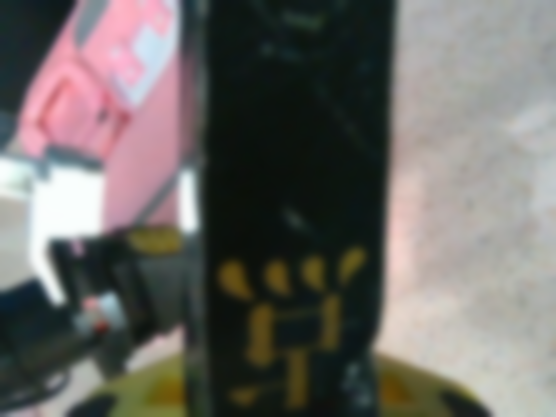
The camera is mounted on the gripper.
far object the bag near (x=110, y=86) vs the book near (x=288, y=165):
The bag
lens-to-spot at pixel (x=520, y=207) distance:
24.3 cm
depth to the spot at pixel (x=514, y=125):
24.9 cm
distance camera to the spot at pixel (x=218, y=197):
4.9 cm
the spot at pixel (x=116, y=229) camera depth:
24.6 cm
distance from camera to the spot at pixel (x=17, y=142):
66.0 cm
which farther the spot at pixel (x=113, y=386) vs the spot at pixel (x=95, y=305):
The spot at pixel (x=95, y=305)
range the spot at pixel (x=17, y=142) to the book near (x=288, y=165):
77.0 cm
